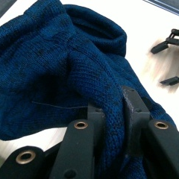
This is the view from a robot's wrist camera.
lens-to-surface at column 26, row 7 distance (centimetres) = 48.4
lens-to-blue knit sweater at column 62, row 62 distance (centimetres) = 9.9
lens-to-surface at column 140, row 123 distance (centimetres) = 7.9
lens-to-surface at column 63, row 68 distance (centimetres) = 10.2
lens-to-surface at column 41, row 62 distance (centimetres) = 9.7
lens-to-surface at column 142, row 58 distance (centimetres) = 41.6
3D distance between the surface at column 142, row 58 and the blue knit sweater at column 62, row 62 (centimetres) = 35.8
